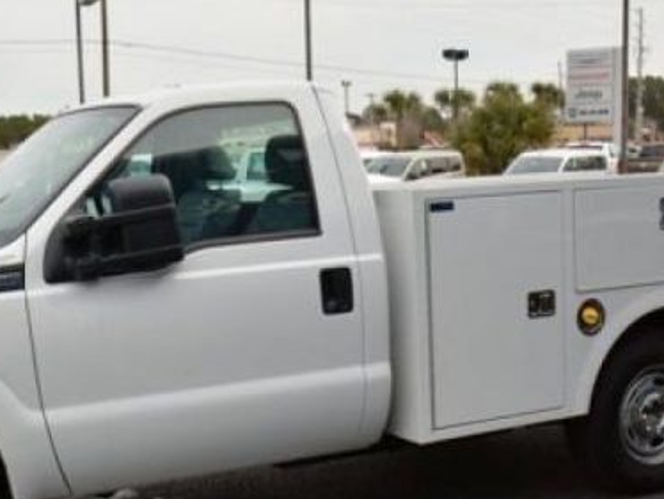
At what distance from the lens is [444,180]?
5.96 meters

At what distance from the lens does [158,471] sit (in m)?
4.93

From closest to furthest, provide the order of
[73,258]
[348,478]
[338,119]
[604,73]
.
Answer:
[73,258], [338,119], [348,478], [604,73]

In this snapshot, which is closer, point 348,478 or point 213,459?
point 213,459

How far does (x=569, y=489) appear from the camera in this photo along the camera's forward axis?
646 cm

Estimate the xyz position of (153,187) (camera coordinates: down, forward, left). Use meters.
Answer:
(-0.23, 4.60, 0.67)

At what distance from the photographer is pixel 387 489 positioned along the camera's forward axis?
6.53 meters

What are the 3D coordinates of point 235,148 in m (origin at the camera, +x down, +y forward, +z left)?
(-0.42, 5.19, 0.41)

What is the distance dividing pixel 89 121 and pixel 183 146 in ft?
1.65

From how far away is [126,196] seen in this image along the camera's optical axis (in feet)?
14.9

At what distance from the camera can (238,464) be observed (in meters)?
5.12

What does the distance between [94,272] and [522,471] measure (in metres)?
3.16

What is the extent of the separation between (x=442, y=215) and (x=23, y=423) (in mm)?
2034

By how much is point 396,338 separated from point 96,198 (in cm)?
149

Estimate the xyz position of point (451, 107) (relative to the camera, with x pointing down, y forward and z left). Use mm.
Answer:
(-8063, 72100, -6751)

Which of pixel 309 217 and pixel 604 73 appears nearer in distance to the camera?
pixel 309 217

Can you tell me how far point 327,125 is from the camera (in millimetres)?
5374

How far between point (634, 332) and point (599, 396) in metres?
0.40

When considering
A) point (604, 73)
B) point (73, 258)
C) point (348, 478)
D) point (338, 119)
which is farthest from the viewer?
point (604, 73)

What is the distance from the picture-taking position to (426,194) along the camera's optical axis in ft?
17.7

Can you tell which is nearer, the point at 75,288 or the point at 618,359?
the point at 75,288

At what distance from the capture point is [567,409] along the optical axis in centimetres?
594

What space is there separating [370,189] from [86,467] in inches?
68.6
